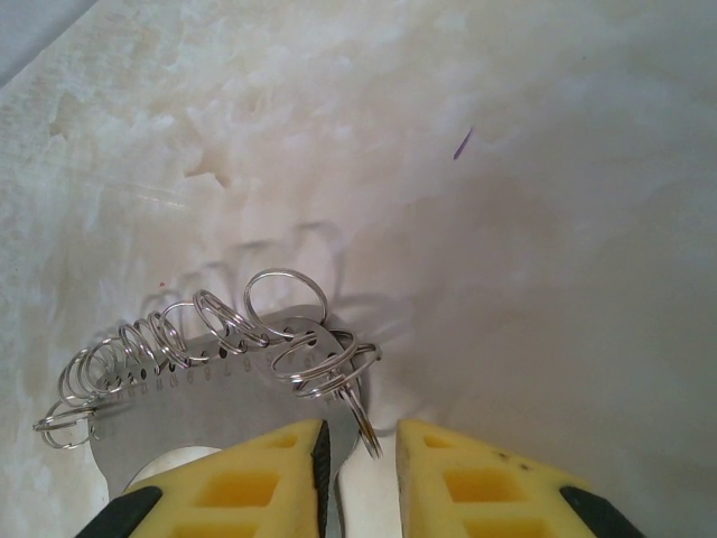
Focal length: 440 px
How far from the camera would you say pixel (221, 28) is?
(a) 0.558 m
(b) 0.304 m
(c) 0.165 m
(c) 0.165 m

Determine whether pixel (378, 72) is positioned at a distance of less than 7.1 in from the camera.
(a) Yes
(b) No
(a) Yes

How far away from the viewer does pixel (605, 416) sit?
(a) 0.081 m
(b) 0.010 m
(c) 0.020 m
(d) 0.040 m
(a) 0.081 m

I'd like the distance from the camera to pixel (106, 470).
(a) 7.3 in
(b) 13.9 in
(a) 7.3 in

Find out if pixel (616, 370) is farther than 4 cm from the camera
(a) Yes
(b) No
(a) Yes

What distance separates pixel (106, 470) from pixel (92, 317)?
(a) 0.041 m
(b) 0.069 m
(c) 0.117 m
(b) 0.069 m

